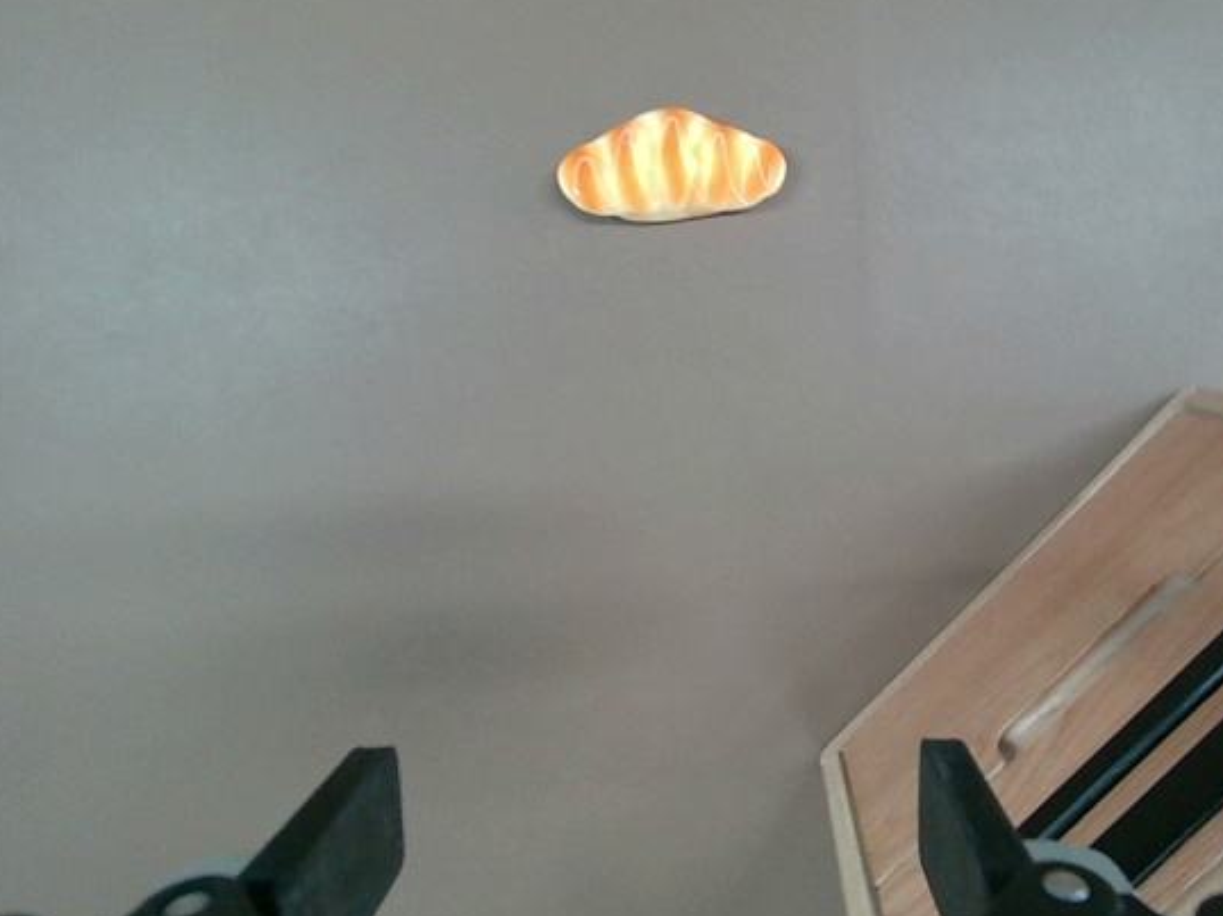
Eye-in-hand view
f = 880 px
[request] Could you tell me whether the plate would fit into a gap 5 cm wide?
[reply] No plate in view, so I can't say.
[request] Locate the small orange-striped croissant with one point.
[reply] (669, 169)
